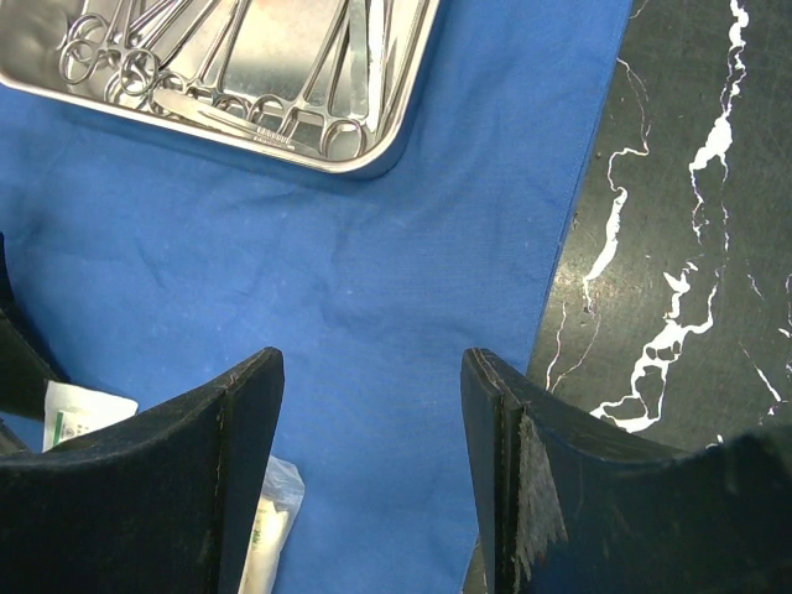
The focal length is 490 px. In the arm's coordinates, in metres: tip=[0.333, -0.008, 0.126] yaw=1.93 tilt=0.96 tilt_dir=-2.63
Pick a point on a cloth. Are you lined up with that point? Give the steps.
Cloth: at (166, 260)
Spot straight below the gripper: (419, 347)
Offset right in the picture ≈ -0.147 m
Offset up in the picture ≈ 0.049 m
Picture right, in the arm's axes = (cos(yaw), sin(yaw)) = (cos(1.93), sin(1.93)) = (-0.352, 0.936)
Picture up, in the arm's axes = (-sin(yaw), cos(yaw)) = (-0.936, -0.352)
Move = offset right × picture right + offset up × picture up = -0.147 × (-0.352, 0.936) + 0.049 × (-0.936, -0.352) = (0.006, -0.155) m
Target = tip + move = (0.333, -0.008) + (0.006, -0.155) = (0.339, -0.163) m
Distance to move = √(0.006² + (-0.155)²) = 0.155 m
Lined up (within 0.02 m)? 0.155 ≥ 0.02, so no
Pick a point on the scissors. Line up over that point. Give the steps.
Scissors: at (262, 105)
Spot straight below the gripper: (419, 347)
Offset right in the picture ≈ -0.088 m
Offset up in the picture ≈ 0.135 m
Picture right, in the arm's axes = (cos(yaw), sin(yaw)) = (cos(1.93), sin(1.93)) = (-0.352, 0.936)
Picture up, in the arm's axes = (-sin(yaw), cos(yaw)) = (-0.936, -0.352)
Move = offset right × picture right + offset up × picture up = -0.088 × (-0.352, 0.936) + 0.135 × (-0.936, -0.352) = (-0.095, -0.130) m
Target = tip + move = (0.333, -0.008) + (-0.095, -0.130) = (0.238, -0.138) m
Distance to move = √((-0.095)² + (-0.130)²) = 0.161 m
Already lined up (within 0.02 m)? 0.161 ≥ 0.02, so no
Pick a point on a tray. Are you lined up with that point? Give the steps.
Tray: at (306, 83)
Spot straight below the gripper: (419, 347)
Offset right in the picture ≈ -0.061 m
Offset up in the picture ≈ 0.144 m
Picture right, in the arm's axes = (cos(yaw), sin(yaw)) = (cos(1.93), sin(1.93)) = (-0.352, 0.936)
Picture up, in the arm's axes = (-sin(yaw), cos(yaw)) = (-0.936, -0.352)
Move = offset right × picture right + offset up × picture up = -0.061 × (-0.352, 0.936) + 0.144 × (-0.936, -0.352) = (-0.113, -0.108) m
Target = tip + move = (0.333, -0.008) + (-0.113, -0.108) = (0.220, -0.116) m
Distance to move = √((-0.113)² + (-0.108)²) = 0.156 m
Lined up (within 0.02 m)? 0.156 ≥ 0.02, so no
